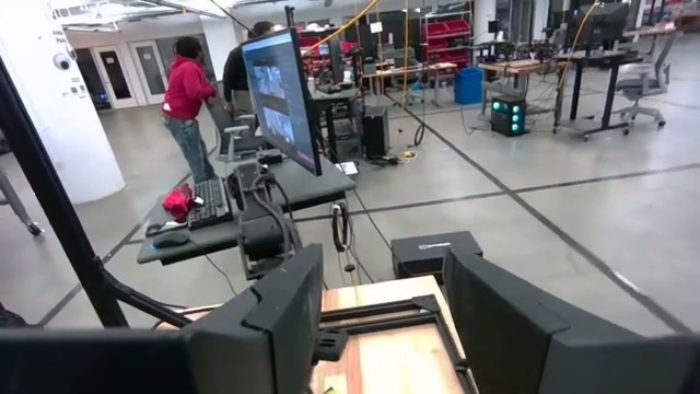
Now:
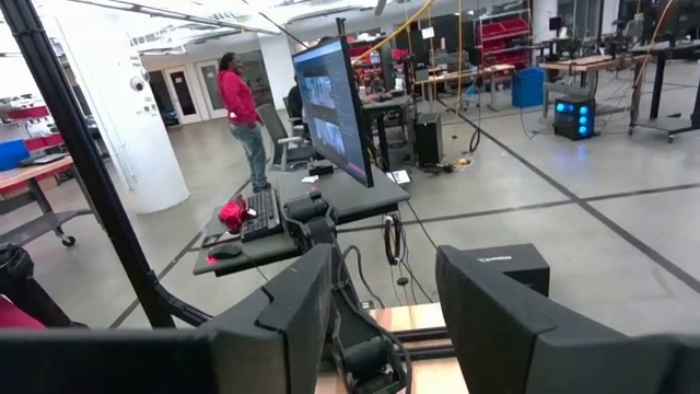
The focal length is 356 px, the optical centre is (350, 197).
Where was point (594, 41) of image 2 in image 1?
[526, 45]
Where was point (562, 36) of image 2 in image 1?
[499, 39]
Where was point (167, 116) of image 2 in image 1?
[97, 99]
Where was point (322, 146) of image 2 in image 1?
[271, 135]
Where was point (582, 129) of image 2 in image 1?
[514, 127]
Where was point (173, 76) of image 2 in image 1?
[103, 55]
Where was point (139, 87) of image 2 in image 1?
[64, 65]
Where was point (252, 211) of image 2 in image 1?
[199, 200]
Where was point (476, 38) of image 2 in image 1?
[421, 36]
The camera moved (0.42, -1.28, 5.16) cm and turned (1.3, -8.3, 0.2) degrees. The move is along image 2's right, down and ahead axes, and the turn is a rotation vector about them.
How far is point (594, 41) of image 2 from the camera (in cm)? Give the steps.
Match in image 1: (526, 45)
Lens distortion: small
Without the rotation = (526, 45) rotated by (-1.3, 8.3, -0.2) degrees = (593, 41)
Parallax in x = 593 - 594 = -1 px, too small to triangulate
Estimated depth: about 475.3 cm
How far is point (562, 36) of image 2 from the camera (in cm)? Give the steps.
Match in image 1: (499, 39)
Lens distortion: small
Without the rotation = (499, 39) rotated by (-1.3, 8.3, -0.2) degrees = (561, 36)
Parallax in x = 561 - 562 = -1 px, too small to triangulate
Estimated depth: about 516.8 cm
